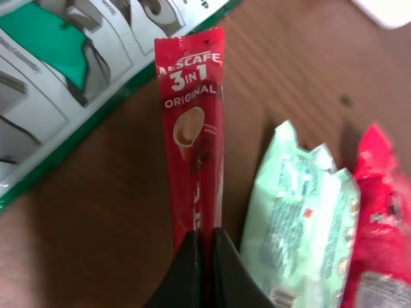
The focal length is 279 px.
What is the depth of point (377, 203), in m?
0.18
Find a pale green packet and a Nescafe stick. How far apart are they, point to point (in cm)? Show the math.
Pale green packet: pixel (297, 214), depth ≈ 15.6 cm
Nescafe stick: pixel (195, 128), depth ≈ 10.5 cm
Gap in the image plane ≈ 7.1 cm
Depth gap = 15.6 − 10.5 = 5.1 cm
Distance = √(gap in the image plane² + depth gap²) = √(7.1² + 5.1²) = 8.7 cm
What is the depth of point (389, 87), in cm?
29.2
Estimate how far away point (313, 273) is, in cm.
15.1
